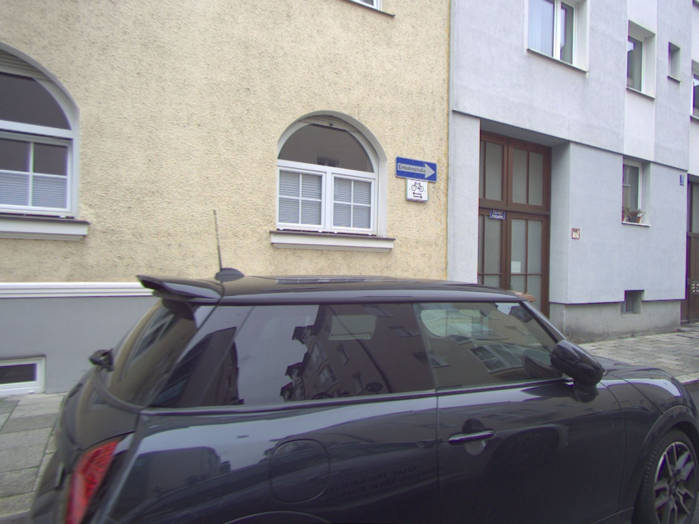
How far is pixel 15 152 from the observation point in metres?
8.73

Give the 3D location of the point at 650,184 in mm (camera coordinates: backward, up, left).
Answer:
(-9863, 1709, -6959)

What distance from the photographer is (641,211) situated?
386 inches

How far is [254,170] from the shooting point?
5.37 meters

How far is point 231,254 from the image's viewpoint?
524 cm

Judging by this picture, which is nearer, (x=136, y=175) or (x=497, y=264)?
(x=136, y=175)

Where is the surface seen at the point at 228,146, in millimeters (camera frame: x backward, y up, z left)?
(-5228, 1347, 1458)

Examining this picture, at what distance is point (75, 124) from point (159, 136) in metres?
0.78

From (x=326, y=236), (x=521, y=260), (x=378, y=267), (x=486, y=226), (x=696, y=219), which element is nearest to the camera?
(x=326, y=236)

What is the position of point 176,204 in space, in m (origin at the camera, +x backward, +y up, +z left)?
(-4.97, 0.63, 1.98)

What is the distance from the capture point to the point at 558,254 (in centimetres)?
844

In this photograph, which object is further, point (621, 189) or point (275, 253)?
point (621, 189)

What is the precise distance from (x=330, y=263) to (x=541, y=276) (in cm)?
504

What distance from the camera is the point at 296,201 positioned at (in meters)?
5.97

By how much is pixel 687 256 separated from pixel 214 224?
12.5m

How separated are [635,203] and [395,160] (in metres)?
6.85

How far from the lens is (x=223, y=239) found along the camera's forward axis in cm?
522

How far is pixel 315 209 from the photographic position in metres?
6.13

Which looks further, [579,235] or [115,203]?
[579,235]

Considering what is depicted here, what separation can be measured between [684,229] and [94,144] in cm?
1359

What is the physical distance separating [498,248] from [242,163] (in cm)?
499

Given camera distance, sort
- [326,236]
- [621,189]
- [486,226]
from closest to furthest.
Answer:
[326,236], [486,226], [621,189]

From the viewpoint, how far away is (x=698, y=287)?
39.9 ft
